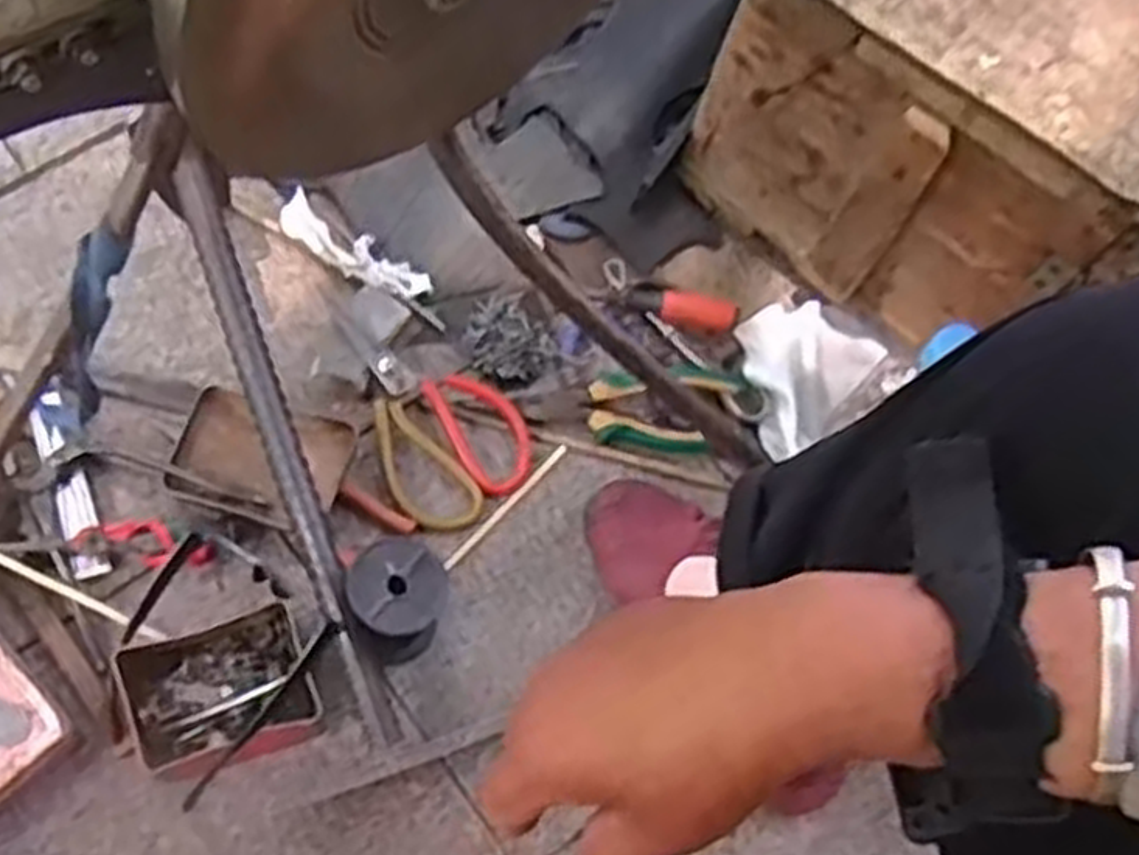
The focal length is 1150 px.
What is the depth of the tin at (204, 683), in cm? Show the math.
Edge pixels: (133, 730), (315, 674)
Actual span ≈ 12.0 cm
Apparent span = √((315 − 133)² + (730 − 674)²) = 190 px
Distance from the camera = focal length × actual span ÷ apparent span = 1150 × 12.0 ÷ 190 = 72.6 cm
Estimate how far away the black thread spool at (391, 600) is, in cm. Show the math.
Edge pixels: (395, 536), (395, 665)
Actual span ≈ 8.0 cm
Apparent span = 665 − 536 = 129 px
Distance from the camera = focal length × actual span ÷ apparent span = 1150 × 8.0 ÷ 129 = 71.3 cm
